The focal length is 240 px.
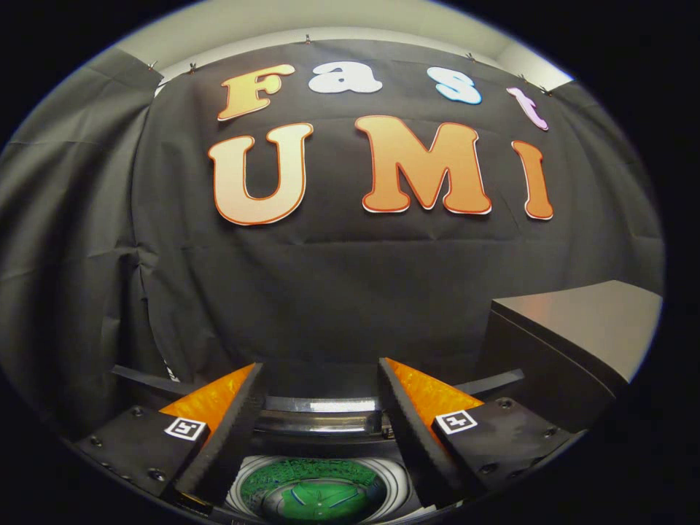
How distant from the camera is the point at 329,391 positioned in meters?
0.599

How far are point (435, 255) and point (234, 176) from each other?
589 millimetres

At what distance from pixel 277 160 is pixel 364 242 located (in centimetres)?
33.9

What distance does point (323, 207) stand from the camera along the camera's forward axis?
1.844ft

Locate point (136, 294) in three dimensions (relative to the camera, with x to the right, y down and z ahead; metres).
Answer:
(-0.647, 0.111, 0.489)

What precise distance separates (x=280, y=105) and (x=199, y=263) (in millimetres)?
605

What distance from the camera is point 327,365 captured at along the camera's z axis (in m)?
0.596

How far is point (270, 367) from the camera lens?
1.981 feet

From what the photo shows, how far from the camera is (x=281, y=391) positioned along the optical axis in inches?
23.82

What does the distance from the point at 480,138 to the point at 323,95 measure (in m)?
0.502

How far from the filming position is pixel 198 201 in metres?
0.561

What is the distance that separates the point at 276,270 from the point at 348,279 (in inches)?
7.22

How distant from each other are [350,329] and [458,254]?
363 millimetres

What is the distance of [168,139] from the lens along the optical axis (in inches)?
19.49

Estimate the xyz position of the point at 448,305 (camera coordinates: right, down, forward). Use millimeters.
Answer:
(271, 132, 588)

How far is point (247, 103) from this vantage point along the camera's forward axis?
0.519 m

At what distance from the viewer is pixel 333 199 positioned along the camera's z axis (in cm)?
56.0

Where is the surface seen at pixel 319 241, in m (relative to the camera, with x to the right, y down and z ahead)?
(-0.075, -0.059, 0.572)
